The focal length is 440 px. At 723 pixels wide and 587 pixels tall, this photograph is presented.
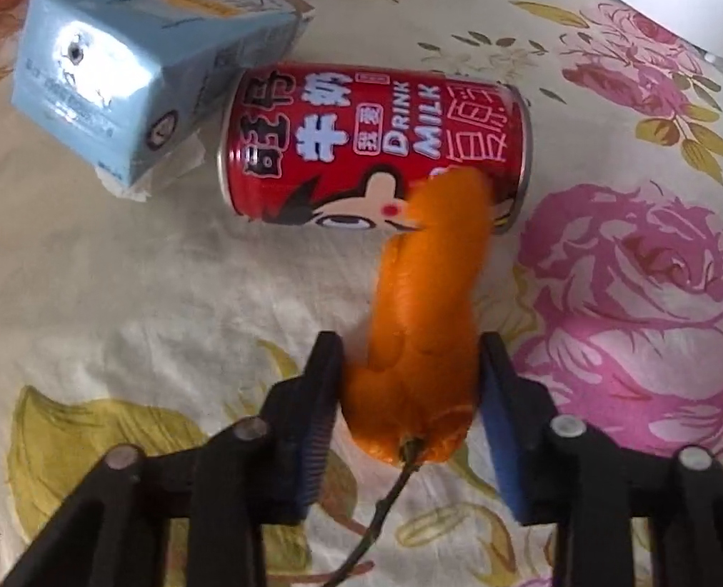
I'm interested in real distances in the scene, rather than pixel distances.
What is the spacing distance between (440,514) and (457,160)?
3.89 inches

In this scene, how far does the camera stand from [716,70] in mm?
214

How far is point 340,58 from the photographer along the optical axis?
17.6 cm

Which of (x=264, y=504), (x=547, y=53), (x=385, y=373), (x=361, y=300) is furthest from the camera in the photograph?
(x=547, y=53)

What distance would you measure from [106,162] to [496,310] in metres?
0.12

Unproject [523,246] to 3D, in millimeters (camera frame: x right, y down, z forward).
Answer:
(56, -16, 146)

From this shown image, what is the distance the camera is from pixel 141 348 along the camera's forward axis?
0.413ft

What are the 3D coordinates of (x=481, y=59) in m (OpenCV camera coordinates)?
(0.056, -0.111, 0.182)

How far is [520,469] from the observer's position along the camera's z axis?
0.07 m

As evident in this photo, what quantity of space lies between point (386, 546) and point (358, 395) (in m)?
0.05

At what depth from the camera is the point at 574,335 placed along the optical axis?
0.14 metres

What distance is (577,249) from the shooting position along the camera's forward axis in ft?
0.48

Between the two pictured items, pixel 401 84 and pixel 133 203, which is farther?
pixel 133 203

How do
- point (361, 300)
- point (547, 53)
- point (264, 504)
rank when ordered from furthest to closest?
point (547, 53) → point (361, 300) → point (264, 504)

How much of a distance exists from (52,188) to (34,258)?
0.03 m

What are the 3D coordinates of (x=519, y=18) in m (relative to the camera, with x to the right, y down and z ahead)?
(0.088, -0.155, 0.202)

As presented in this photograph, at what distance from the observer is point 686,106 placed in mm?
188

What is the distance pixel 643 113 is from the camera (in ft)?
0.59

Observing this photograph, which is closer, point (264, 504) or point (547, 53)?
point (264, 504)

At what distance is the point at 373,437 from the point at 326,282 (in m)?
0.05

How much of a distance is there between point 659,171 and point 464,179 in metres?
0.13

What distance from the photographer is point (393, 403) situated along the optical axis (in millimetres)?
103
